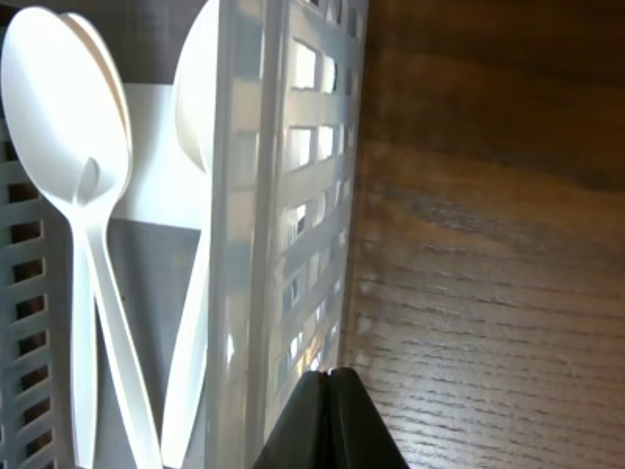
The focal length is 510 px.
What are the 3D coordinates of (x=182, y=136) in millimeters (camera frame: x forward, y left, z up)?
(152, 39, 29)

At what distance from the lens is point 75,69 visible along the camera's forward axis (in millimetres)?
150

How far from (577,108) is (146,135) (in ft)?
0.420

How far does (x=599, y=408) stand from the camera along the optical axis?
0.469 feet

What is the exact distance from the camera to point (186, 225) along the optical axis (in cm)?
16.9

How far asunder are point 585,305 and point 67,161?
160 mm

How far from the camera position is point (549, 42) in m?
0.127

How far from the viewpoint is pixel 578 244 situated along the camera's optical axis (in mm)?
135

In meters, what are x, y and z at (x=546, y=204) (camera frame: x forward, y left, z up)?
(0.136, -0.063, 0.008)

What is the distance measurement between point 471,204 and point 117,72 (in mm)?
111

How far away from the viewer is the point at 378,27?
0.457ft

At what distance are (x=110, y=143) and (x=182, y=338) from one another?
6.9 cm

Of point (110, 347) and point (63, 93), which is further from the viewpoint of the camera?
point (110, 347)

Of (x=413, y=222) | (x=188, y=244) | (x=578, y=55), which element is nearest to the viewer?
(x=578, y=55)

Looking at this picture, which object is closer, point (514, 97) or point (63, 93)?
point (514, 97)

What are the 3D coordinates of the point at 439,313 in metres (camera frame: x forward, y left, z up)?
(0.151, -0.038, -0.024)

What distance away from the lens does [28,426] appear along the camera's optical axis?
0.183 metres

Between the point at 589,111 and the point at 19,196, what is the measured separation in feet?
0.572

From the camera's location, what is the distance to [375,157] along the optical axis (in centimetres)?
14.7

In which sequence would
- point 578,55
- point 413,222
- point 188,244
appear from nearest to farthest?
point 578,55
point 413,222
point 188,244

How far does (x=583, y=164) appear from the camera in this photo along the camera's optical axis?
0.131 metres

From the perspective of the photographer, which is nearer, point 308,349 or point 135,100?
point 308,349

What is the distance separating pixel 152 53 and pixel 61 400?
134 mm
